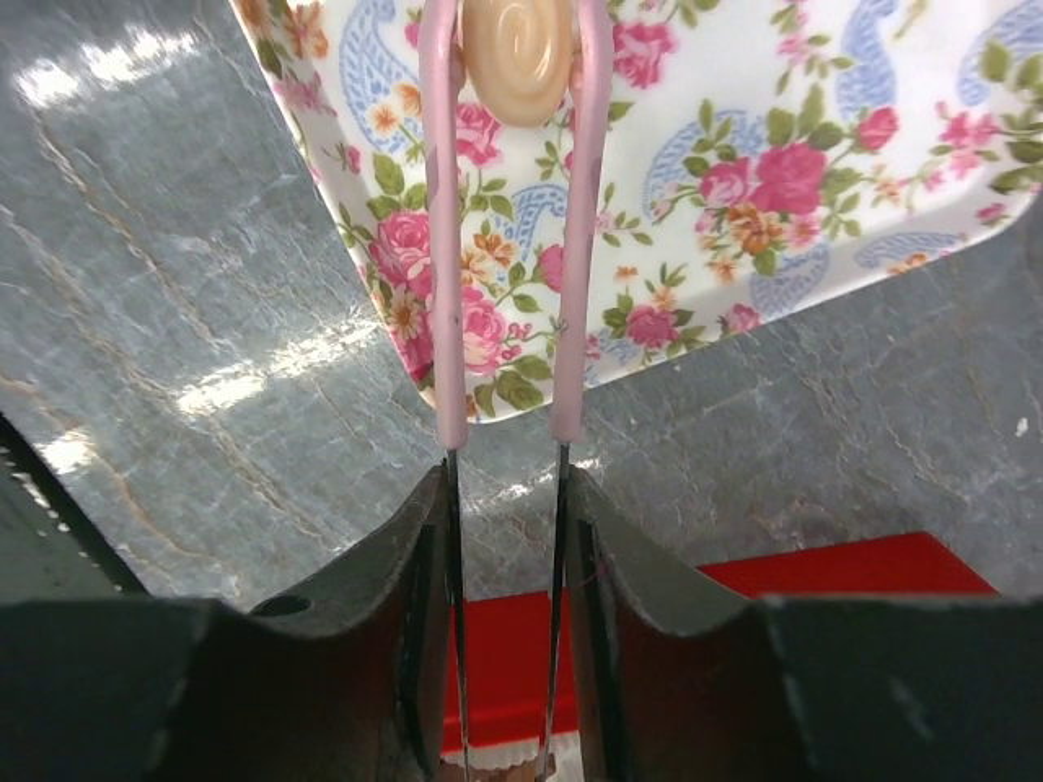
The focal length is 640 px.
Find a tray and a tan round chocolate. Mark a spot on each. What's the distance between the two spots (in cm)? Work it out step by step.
Tray: at (783, 180), depth ≈ 20.3 cm
Tan round chocolate: at (515, 57), depth ≈ 12.7 cm
Difference across the image ≈ 8.5 cm
Depth difference = 20.3 - 12.7 = 7.6 cm
Total distance = √(difference across the image² + depth difference²) = √(8.5² + 7.6²) = 11.4 cm
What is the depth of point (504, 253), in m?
0.202
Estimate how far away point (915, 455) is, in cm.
26.1
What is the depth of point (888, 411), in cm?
25.0
